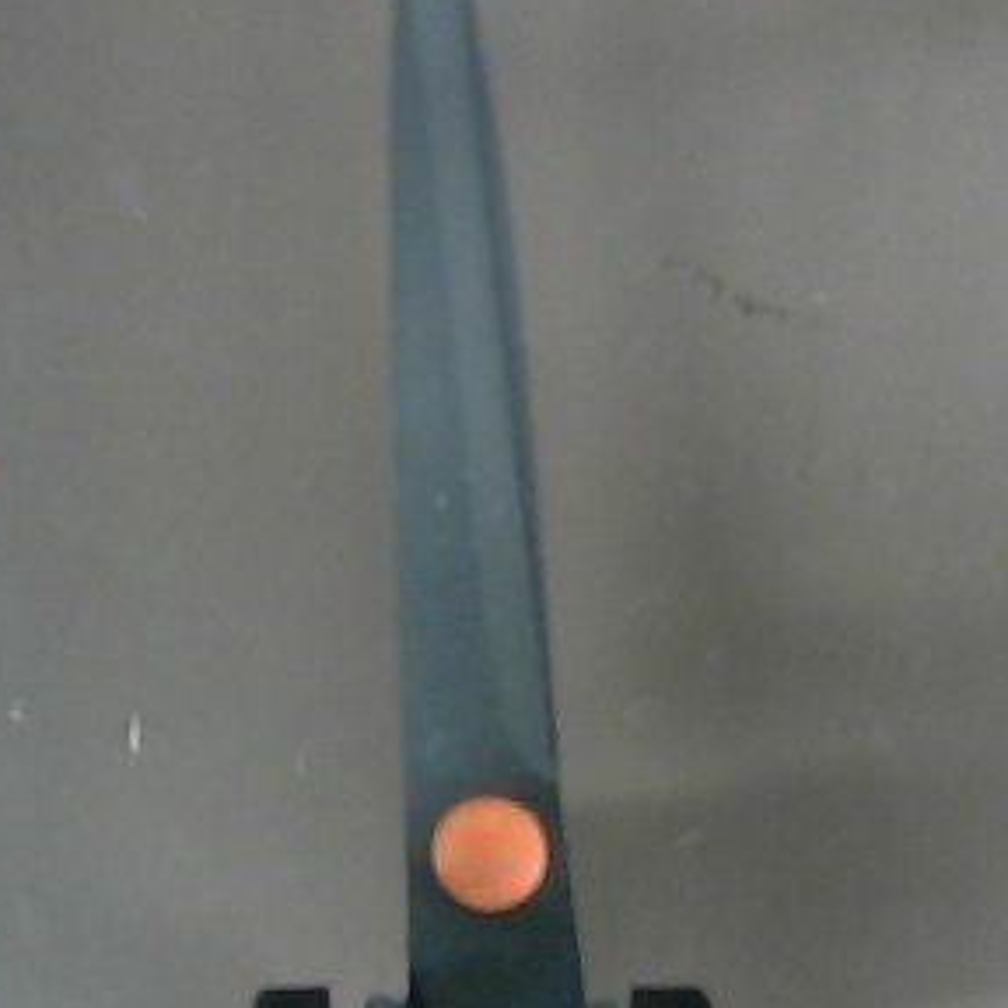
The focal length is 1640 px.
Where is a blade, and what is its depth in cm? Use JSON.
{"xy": [495, 974], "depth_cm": 14.8}
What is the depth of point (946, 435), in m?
0.171
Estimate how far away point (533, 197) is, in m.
0.168
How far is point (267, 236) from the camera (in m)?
0.171
